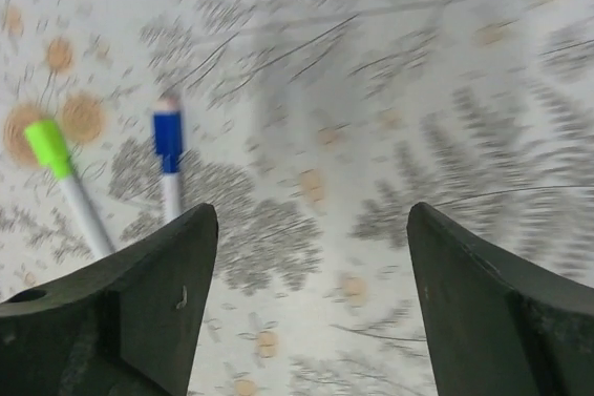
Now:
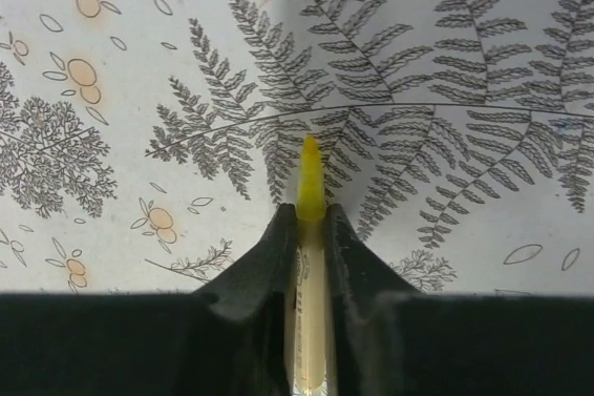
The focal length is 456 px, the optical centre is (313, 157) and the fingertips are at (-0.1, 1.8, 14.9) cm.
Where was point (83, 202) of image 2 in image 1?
[288, 278]
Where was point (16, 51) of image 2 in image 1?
[262, 168]
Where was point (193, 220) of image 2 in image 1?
[381, 285]
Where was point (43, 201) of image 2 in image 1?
[252, 280]
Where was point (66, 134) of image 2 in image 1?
[286, 225]
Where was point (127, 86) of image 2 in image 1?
[344, 188]
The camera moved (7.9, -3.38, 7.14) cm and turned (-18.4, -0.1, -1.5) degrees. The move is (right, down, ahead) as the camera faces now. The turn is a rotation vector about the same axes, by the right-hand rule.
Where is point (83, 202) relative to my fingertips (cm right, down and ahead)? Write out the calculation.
In image 1: (288, 278)
Lens distortion: small
Corrected for the turn = (288, 278) rotated by (18.4, 0.1, 1.5) degrees = (288, 128)
Shift in x = 288 - 83 = 205 px
Pixels from centre = 288 - 313 = -25 px
Depth = (focal length · move right - pixels from centre · move ahead) / shift = (456 · 7.9 - (-25) · 7.14) / 205 = (3602.4 - (-178.5)) / 205 = 3780.9 / 205 = 18.4 cm
Right of the camera = (x - centre x) · depth / focal length = (83 - 313) · 18.4 / 456 = -9.3 cm
Down from the camera = (y - centre y) · depth / focal length = (202 - 157) · 18.4 / 456 = 1.8 cm
Offset = (right, down, depth) - fingertips = (-9.3, 1.8, 18.4) - (-0.1, 1.8, 14.9) = (-9.2, 0.0, 3.5) cm
Would closing now pinch that exact spot? no
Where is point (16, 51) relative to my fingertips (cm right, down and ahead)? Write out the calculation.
In image 1: (262, 168)
Lens distortion: small
Corrected for the turn = (262, 168) rotated by (18.4, 0.1, 1.5) degrees = (262, 16)
Shift in x = 262 - 16 = 246 px
Pixels from centre = 262 - 313 = -51 px
Depth = (focal length · move right - pixels from centre · move ahead) / shift = (456 · 7.9 - (-51) · 7.14) / 246 = (3602.4 - (-364.14)) / 246 = 3966.54 / 246 = 16.1 cm
Right of the camera ≈ -10.7 cm
Down from the camera ≈ -3.8 cm
Offset = (right, down, depth) - fingertips = (-10.7, -3.8, 16.1) - (-0.1, 1.8, 14.9) = (-10.6, -5.6, 1.2) cm
Would closing now pinch that exact spot? no
